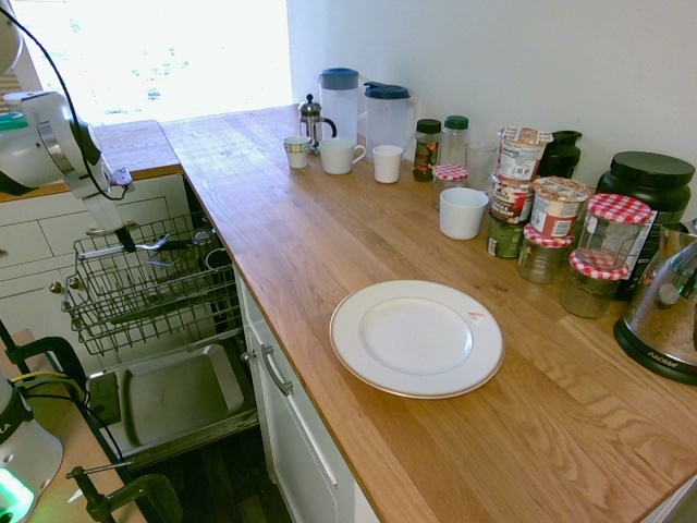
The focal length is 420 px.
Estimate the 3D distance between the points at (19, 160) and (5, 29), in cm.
22.7
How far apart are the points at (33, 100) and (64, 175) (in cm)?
14.0
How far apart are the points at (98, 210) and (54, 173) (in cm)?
10.8
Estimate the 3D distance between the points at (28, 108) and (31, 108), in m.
0.006
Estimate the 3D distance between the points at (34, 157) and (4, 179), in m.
0.057
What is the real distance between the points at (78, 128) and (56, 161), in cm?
7.0
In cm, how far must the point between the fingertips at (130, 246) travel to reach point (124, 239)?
3.4
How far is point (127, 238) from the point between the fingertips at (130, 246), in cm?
3.4
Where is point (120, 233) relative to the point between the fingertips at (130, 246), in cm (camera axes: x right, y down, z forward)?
0.1, -2.8, -4.3
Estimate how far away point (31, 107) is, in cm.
72.8
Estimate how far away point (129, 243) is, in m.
0.953
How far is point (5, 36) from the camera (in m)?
0.528
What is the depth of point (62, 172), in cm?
72.4
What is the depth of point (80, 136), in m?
0.713
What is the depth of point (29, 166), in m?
0.689
